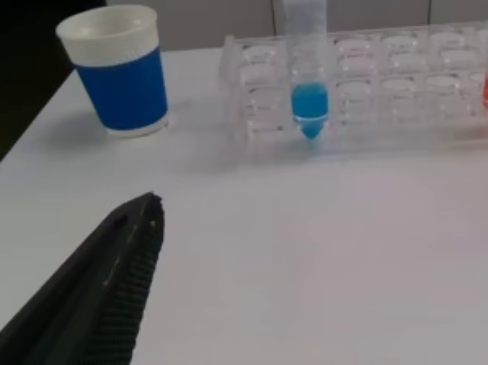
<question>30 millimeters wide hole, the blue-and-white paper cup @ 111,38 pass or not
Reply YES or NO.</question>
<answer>NO</answer>
